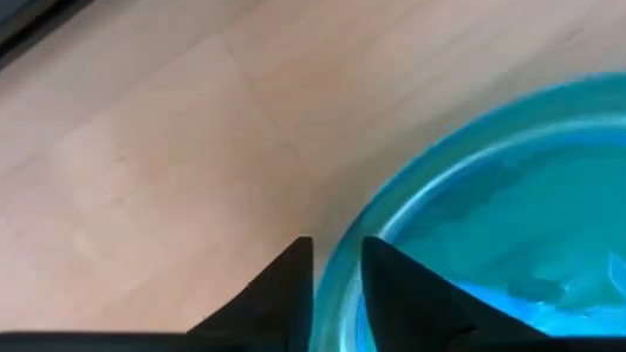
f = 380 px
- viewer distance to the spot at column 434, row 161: 10.0 centimeters
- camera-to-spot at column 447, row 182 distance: 10.1 centimeters
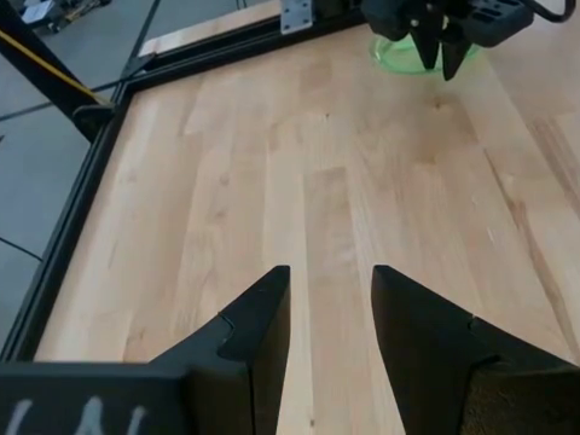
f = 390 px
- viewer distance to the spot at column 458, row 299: 31.0 centimeters
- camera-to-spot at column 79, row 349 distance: 39.8 centimeters
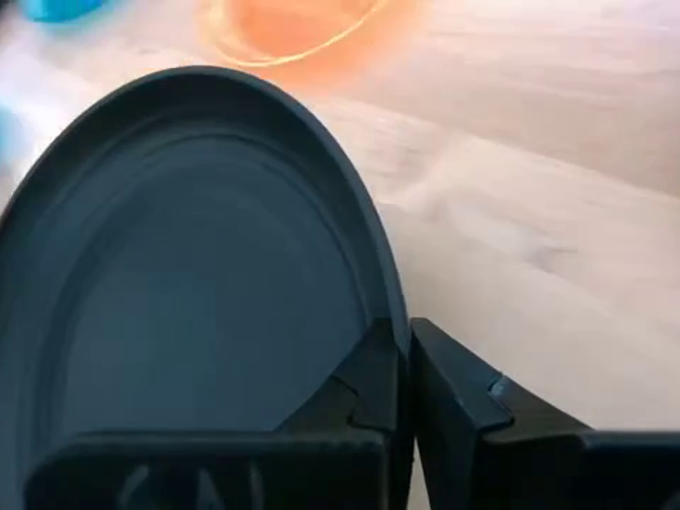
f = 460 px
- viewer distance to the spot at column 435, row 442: 7.6 centimeters
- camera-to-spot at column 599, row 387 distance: 15.1 centimeters
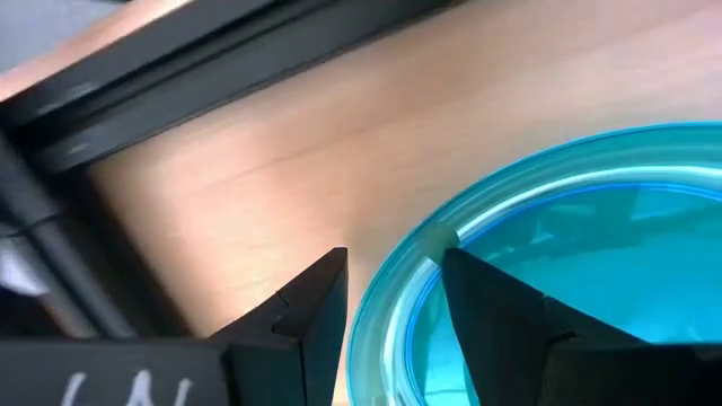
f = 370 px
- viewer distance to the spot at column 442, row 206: 9.6 centimeters
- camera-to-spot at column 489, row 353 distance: 7.9 centimeters
